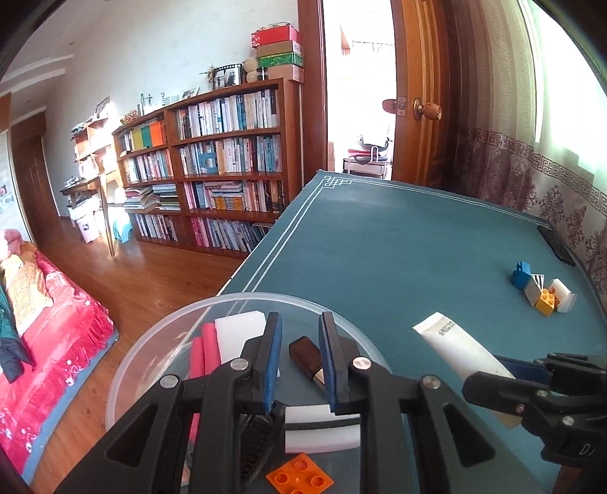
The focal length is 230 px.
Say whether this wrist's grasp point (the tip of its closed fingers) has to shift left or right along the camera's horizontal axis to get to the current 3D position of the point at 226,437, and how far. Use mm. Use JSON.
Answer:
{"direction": "left", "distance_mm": 19}

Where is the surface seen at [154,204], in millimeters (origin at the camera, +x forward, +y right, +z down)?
(1547, -1138, -438)

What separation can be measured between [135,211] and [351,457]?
6.916ft

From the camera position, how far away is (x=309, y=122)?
3.686ft

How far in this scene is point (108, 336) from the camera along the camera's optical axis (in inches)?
32.65

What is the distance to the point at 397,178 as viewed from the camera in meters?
0.60

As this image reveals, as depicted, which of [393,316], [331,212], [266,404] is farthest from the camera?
[331,212]

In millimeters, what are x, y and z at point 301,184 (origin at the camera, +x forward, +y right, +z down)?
(1296, 15, -438)

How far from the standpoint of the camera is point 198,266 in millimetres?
1491

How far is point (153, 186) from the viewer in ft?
4.78

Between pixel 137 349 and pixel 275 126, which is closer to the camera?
pixel 137 349

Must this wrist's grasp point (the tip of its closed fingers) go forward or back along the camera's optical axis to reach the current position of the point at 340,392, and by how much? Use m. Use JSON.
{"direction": "back", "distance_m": 0.064}

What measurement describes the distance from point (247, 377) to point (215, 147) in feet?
4.60

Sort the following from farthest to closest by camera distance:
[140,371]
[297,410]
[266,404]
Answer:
[140,371] > [297,410] > [266,404]

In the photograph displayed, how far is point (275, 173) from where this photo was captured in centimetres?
118.1

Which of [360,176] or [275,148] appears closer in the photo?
[360,176]

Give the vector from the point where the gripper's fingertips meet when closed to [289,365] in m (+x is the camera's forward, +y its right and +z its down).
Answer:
(0.057, -0.008, 0.056)

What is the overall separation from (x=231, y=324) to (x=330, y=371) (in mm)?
133

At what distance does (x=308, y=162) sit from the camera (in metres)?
1.25

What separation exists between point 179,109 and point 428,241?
1527 millimetres

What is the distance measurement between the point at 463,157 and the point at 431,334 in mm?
989

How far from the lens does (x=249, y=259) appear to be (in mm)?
323

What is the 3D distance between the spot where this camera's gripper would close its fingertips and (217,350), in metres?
0.09

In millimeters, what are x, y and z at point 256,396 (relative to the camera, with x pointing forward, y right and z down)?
(68, -14, 45)

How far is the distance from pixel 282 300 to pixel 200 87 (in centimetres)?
156.7

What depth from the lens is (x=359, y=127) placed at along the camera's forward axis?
258.8 centimetres

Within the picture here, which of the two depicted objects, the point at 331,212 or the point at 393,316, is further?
the point at 331,212
